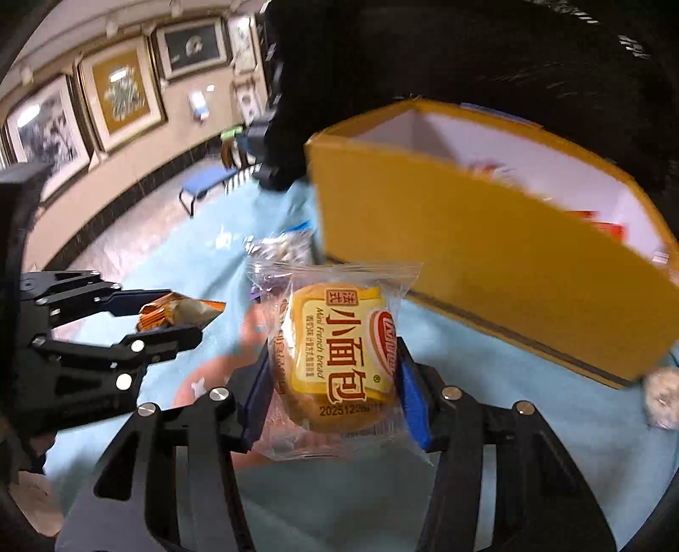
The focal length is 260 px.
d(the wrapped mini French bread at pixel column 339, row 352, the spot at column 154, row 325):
0.123 meters.
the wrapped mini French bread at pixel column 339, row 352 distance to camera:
0.096 meters.
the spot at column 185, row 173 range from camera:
2.628 meters.
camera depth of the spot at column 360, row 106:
0.395 meters.
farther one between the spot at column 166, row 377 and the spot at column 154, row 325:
The spot at column 166, row 377.
